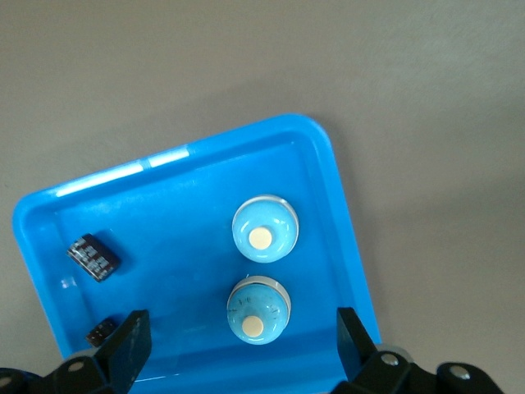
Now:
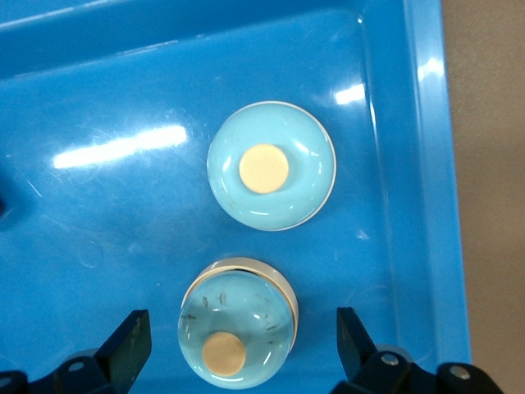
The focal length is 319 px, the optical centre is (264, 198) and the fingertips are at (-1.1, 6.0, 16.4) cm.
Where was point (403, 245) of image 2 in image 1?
[335, 261]
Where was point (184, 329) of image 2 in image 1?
[231, 317]
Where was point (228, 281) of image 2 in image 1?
[250, 290]
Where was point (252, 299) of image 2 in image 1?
[263, 298]
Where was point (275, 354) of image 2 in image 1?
[278, 324]
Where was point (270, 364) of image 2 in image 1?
[276, 329]
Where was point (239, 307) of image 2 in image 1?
[257, 303]
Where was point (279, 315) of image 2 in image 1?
[277, 304]
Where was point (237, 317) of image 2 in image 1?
[257, 308]
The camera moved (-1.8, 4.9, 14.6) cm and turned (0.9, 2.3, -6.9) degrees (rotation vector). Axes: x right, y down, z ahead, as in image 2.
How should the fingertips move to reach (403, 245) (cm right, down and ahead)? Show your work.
In image 1: (335, 261)
Lens distortion: small
With the camera's turn undone = (335, 261) rotated by (-0.9, -2.3, 6.9) degrees = (314, 273)
Disparity in x = 314 - 403 = -89 px
Pixels from centre = 314 - 264 = 50 px
Depth = (focal length * move right - pixels from centre * move ahead) / disparity = (319 * (-1.8) - 50 * 14.6) / (-89) = (-574.2 - 730) / (-89) = -1304.2 / (-89) = 14.7 cm
Right of the camera = (x - centre x) * depth / focal length = (403 - 264) * 14.7 / 319 = 6.4 cm
Down from the camera = (y - centre y) * depth / focal length = (245 - 198) * 14.7 / 319 = 2.2 cm
Offset = (right, down, depth) - fingertips = (6.4, 2.2, 14.7) - (-1.1, 6.0, 16.4) = (7.5, -3.8, -1.7) cm
If I closed now, would that point be between the fingertips? no
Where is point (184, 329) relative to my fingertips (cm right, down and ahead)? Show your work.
In image 1: (231, 317)
Lens distortion: small, but there's too little parallax to triangulate reliably
Depth ≈ 15.0 cm
Right of the camera = (x - centre x) * depth / focal length = (184 - 264) * 15.0 / 319 = -3.8 cm
Down from the camera = (y - centre y) * depth / focal length = (329 - 198) * 15.0 / 319 = 6.2 cm
Offset = (right, down, depth) - fingertips = (-3.8, 6.2, 15.0) - (-1.1, 6.0, 16.4) = (-2.7, 0.2, -1.4) cm
If I closed now, would that point be between the fingertips? maybe
